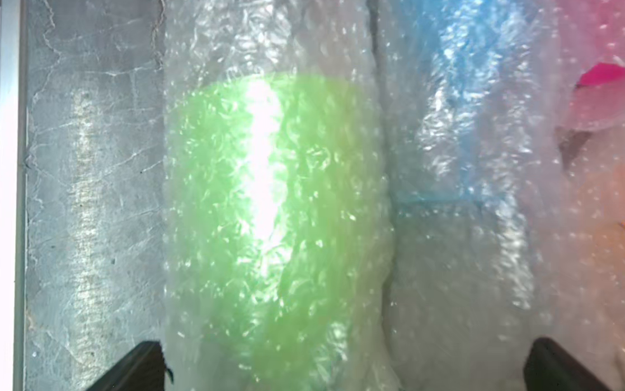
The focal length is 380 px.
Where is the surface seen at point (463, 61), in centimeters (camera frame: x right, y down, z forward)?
(5.9, -4.9, 14.0)

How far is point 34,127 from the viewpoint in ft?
0.637

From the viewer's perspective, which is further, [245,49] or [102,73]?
[102,73]

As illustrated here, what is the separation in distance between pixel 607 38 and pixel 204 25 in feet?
0.590

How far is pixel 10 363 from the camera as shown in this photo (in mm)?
181

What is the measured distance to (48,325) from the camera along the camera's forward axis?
7.26 inches

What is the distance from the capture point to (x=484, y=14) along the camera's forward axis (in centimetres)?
13.8

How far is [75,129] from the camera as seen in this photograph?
196mm

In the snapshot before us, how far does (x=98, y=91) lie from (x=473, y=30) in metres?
0.186

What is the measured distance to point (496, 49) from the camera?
0.447 feet

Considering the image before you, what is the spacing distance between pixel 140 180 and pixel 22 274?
0.062 metres

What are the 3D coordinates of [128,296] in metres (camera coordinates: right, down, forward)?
(-0.086, 0.043, 0.190)

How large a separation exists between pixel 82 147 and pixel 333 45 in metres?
0.140

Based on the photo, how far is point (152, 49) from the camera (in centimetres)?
20.7

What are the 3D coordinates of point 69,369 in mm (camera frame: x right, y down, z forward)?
(-107, 70, 183)

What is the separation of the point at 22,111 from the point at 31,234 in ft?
0.189

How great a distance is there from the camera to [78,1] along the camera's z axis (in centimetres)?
20.5

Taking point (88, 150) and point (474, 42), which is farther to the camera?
point (88, 150)

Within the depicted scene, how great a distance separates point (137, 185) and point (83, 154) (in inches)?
1.17

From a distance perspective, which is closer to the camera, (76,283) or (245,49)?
(245,49)

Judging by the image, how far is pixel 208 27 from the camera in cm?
13.8
